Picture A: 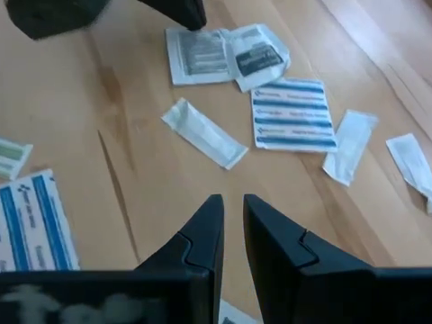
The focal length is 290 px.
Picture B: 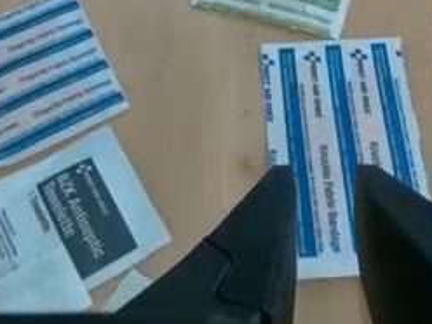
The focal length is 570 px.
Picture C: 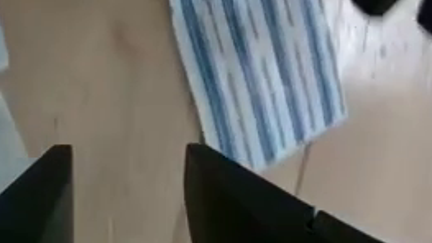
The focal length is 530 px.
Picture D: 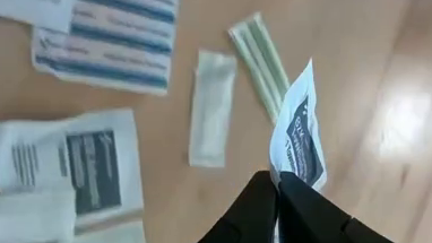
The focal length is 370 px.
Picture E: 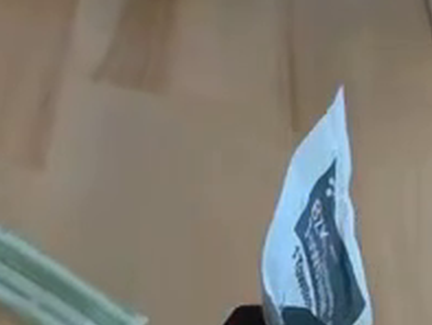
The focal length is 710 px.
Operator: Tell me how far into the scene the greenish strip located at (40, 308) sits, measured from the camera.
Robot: 22.0 cm
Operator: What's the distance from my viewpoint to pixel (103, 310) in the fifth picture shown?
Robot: 22.7 cm
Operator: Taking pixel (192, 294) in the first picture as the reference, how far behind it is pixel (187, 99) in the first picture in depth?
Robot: 17.3 cm
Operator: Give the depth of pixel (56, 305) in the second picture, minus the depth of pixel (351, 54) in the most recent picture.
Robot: -16.4 cm
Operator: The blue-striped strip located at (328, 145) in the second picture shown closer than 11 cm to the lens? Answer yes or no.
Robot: no
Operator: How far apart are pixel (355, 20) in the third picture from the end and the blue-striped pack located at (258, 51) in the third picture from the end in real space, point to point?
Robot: 5.1 cm
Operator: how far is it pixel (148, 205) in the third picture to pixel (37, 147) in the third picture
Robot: 3.6 cm
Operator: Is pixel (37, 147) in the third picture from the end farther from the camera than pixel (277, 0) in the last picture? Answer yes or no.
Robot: no
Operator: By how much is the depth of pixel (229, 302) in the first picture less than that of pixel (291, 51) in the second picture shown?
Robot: 5.3 cm
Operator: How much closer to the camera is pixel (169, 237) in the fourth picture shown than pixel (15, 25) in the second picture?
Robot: 3.6 cm
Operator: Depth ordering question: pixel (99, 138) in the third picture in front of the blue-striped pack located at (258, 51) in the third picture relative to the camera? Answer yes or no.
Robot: yes
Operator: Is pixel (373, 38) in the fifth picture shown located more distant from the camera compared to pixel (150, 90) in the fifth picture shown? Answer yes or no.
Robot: yes
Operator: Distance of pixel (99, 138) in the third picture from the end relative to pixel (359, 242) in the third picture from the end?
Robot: 7.4 cm
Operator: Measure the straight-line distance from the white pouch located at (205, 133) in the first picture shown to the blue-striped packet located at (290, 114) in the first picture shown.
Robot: 6.6 cm
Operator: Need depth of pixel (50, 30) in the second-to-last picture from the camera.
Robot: 15.7 cm
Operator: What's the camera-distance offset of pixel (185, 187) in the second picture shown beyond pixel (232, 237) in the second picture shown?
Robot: 12.1 cm
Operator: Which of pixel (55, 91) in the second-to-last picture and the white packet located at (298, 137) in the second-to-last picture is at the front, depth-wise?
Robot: the white packet located at (298, 137) in the second-to-last picture
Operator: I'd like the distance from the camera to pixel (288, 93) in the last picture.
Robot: 31.8 cm
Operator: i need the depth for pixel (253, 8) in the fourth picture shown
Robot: 20.6 cm
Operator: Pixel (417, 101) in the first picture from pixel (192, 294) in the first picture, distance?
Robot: 27.1 cm
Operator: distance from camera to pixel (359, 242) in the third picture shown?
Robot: 7.4 cm
